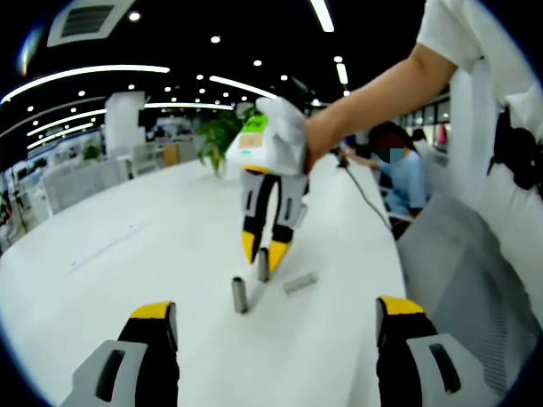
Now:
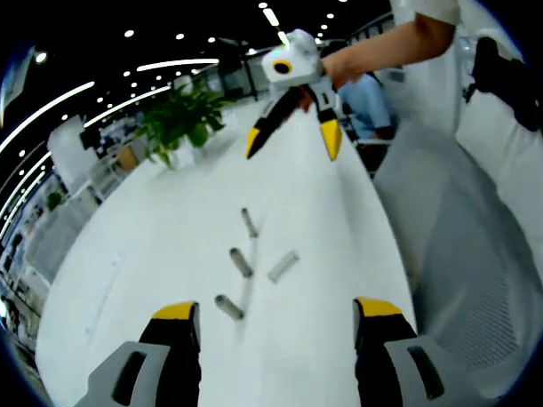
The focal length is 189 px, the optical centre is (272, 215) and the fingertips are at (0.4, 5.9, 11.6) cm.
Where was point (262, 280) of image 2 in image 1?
[276, 289]
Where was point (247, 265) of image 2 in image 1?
[268, 270]
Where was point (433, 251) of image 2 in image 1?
[441, 306]
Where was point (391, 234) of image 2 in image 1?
[401, 278]
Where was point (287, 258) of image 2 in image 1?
[305, 278]
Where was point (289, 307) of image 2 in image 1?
[295, 318]
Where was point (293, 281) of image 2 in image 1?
[307, 299]
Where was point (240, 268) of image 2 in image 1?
[260, 270]
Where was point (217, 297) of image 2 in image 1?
[235, 278]
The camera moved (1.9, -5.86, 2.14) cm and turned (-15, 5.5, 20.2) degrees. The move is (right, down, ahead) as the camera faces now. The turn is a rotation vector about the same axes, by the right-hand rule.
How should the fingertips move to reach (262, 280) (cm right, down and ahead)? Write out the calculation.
In image 1: (276, 289)
Lens distortion: small
Corrected for the turn = (276, 289) rotated by (15, -5.5, -20.2) degrees = (274, 235)
Disparity in y = 235 - 280 = -45 px
Pixels from centre = 235 - 215 = 20 px
Depth = (focal length * move down - pixels from centre * move ahead) / disparity = (189 * (-5.86) - 20 * 2.14) / (-45) = (-1107.54 - 42.8) / (-45) = -1150.34 / (-45) = 25.6 cm
Right of the camera ~ -1.4 cm
Down from the camera ~ 9.2 cm
Offset = (right, down, depth) - fingertips = (-1.4, 9.2, 25.6) - (0.4, 5.9, 11.6) = (-1.8, 3.3, 14.0) cm
Between the fingers? no
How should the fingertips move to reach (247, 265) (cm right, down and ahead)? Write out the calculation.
In image 1: (268, 270)
Lens distortion: small
Corrected for the turn = (268, 270) rotated by (15, -5.5, -20.2) degrees = (261, 221)
Disparity in y = 221 - 265 = -44 px
Pixels from centre = 221 - 215 = 6 px
Depth = (focal length * move down - pixels from centre * move ahead) / disparity = (189 * (-5.86) - 6 * 2.14) / (-44) = (-1107.54 - 12.84) / (-44) = -1120.38 / (-44) = 25.5 cm
Right of the camera ~ -3.5 cm
Down from the camera ~ 6.9 cm
Offset = (right, down, depth) - fingertips = (-3.5, 6.9, 25.5) - (0.4, 5.9, 11.6) = (-3.9, 1.0, 13.9) cm
Between the fingers? no
